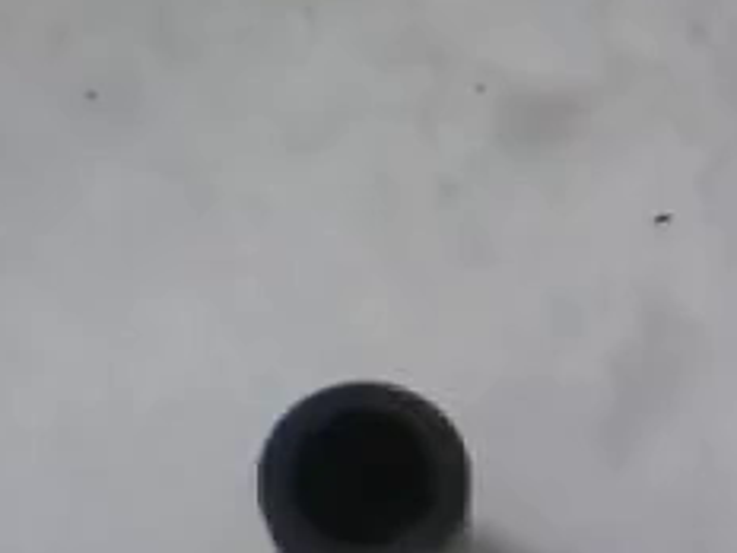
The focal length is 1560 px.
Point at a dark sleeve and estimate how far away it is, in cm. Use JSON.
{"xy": [363, 475], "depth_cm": 14.3}
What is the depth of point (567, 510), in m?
0.159
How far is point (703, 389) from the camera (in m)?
0.164
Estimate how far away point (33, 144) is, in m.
0.182
